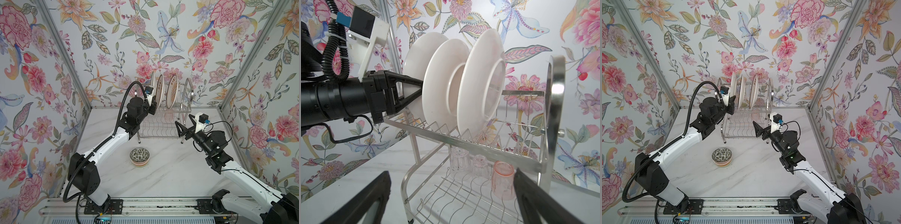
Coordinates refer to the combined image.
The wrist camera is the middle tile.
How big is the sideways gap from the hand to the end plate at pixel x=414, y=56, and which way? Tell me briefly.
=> From here, 6.6 centimetres to the left.
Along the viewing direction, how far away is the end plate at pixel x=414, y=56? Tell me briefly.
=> Approximately 24.3 centimetres.
